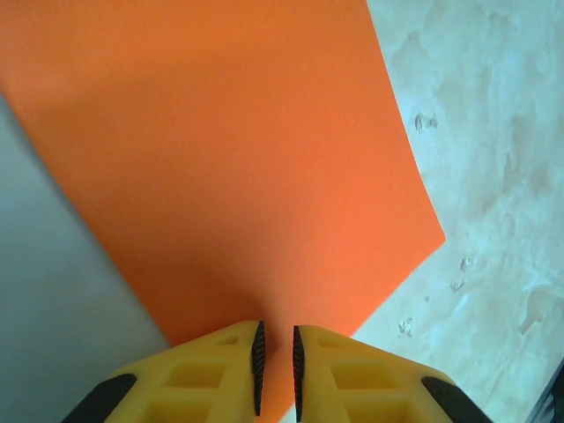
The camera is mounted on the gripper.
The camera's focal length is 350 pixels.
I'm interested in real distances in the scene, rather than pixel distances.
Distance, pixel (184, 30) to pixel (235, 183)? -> 0.036 m
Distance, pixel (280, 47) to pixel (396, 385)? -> 0.082 m
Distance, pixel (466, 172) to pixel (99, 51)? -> 0.143 m
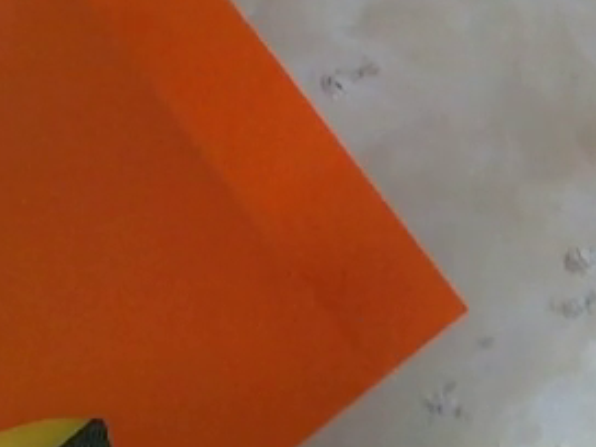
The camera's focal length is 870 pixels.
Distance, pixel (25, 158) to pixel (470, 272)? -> 0.099 m
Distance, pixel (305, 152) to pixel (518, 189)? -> 0.051 m
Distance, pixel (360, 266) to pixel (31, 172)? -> 0.077 m
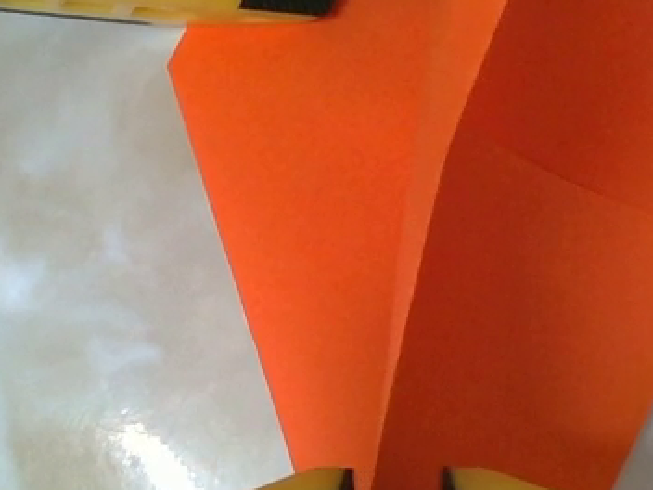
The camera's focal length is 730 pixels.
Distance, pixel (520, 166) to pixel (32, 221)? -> 0.095 m
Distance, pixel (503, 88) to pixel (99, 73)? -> 0.083 m
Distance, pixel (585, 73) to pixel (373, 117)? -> 0.035 m
